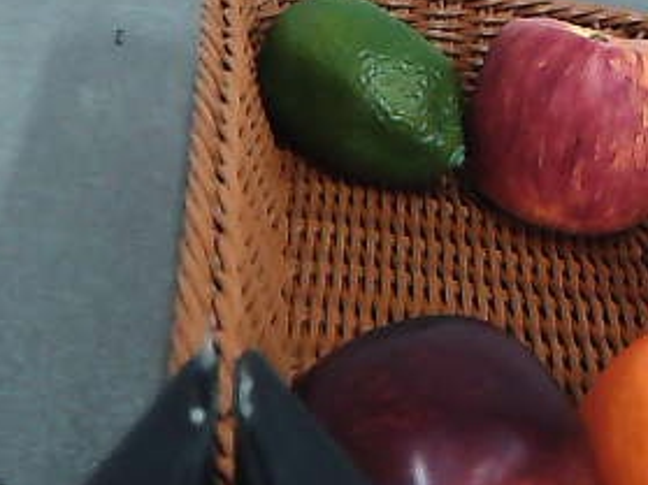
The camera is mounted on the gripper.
distance from camera to the basket at (x=391, y=265) in meters? Answer in JSON. -> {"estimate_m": 0.350}
How far back from the lens is the surface at (x=407, y=207) in meters? Answer in JSON. -> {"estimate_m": 0.379}
Estimate the distance from the camera to the surface at (x=319, y=432). [meters] Answer in JSON. -> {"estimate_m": 0.108}
Which sits in front relative to the camera, the surface at (x=495, y=17) or the surface at (x=507, y=175)? Answer in JSON. -> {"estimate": "surface at (x=507, y=175)"}
